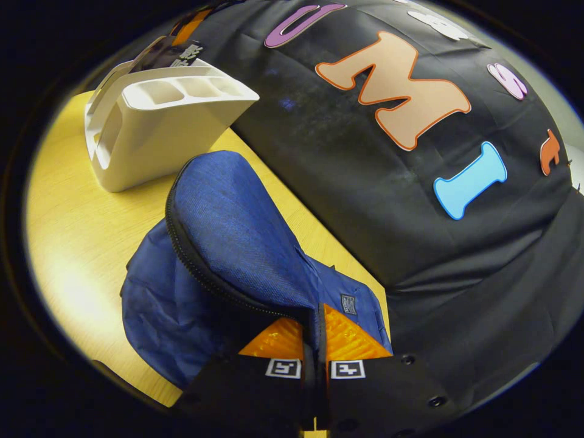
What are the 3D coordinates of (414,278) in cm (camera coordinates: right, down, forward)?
(45.5, 25.7, 59.5)

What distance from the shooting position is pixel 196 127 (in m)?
0.225

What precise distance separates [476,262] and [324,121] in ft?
2.557

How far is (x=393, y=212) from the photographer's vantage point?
0.521m

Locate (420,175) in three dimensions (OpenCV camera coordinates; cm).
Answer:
(35.7, -14.5, 45.0)

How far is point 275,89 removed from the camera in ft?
1.508

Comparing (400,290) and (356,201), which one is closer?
(356,201)

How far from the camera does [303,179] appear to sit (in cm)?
56.6

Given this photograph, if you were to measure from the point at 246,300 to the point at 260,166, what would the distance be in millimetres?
515

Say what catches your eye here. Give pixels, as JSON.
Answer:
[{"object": "yellow wooden table", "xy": [81, 243]}, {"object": "blue schoolbag", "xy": [233, 243]}, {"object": "white bookshelf", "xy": [160, 122]}]

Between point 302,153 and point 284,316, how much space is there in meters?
0.512

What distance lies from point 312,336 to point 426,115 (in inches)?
23.29

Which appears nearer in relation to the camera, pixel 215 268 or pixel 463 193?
pixel 215 268

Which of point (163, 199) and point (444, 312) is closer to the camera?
point (163, 199)

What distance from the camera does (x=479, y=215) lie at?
0.418 m

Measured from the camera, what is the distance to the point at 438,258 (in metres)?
0.527

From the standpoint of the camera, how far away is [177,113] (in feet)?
0.522

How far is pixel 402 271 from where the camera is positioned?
59.7 centimetres
